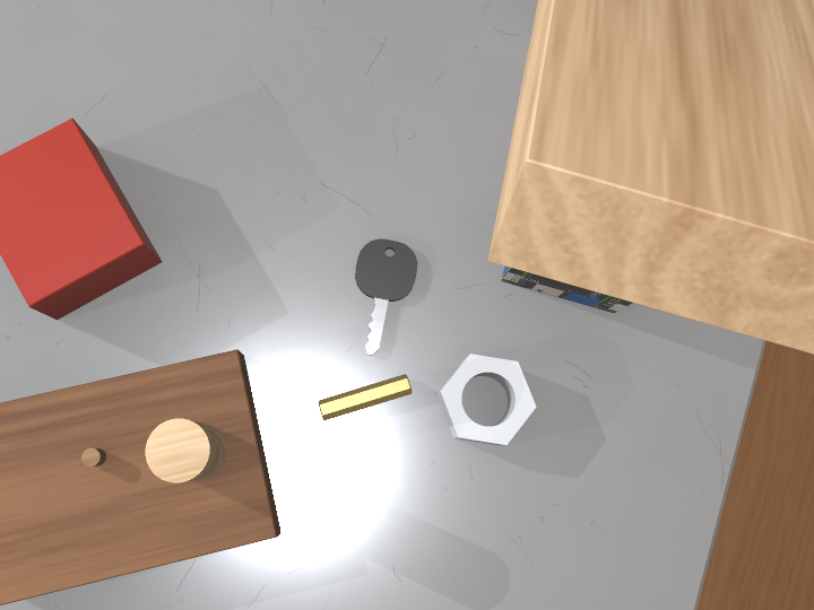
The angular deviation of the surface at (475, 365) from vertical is 90°.
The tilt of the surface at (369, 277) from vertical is 90°.
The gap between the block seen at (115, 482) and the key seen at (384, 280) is 4.7 cm.
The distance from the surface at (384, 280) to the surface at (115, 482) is 12.6 cm.
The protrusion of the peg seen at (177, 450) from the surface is 4.0 cm.
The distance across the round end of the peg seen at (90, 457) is 0.6 cm.
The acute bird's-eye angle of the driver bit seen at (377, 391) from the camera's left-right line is 17°.
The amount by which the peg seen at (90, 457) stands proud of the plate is 0.8 cm.
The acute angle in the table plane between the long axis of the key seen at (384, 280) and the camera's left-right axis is 79°.
